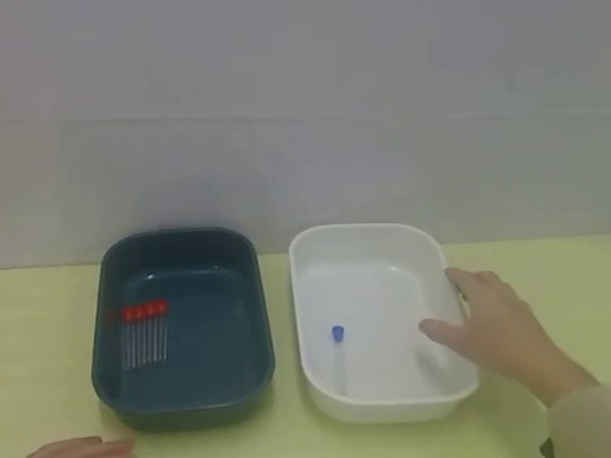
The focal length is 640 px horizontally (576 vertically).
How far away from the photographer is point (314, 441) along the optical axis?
58.2 centimetres

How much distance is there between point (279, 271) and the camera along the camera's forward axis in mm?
652

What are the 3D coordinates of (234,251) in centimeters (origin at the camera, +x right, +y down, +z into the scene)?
(-7.8, 2.8, 69.2)

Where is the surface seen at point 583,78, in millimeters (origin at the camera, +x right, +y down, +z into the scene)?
(282, -170, 681)

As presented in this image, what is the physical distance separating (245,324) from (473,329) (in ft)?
0.745

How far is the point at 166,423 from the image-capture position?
1.909 ft

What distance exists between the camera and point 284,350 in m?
0.618

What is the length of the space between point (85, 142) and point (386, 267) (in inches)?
13.51

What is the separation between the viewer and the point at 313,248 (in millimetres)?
696

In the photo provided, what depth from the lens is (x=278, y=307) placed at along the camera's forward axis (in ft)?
2.062

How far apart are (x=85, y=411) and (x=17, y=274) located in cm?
21.9

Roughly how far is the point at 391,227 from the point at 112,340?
12.67 inches

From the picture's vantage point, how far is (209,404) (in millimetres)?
596

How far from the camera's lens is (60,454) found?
0.482m

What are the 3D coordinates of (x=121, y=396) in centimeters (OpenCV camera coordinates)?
(-17.4, 17.6, 59.4)

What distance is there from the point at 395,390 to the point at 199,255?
0.253 meters

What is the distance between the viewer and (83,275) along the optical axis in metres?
0.707
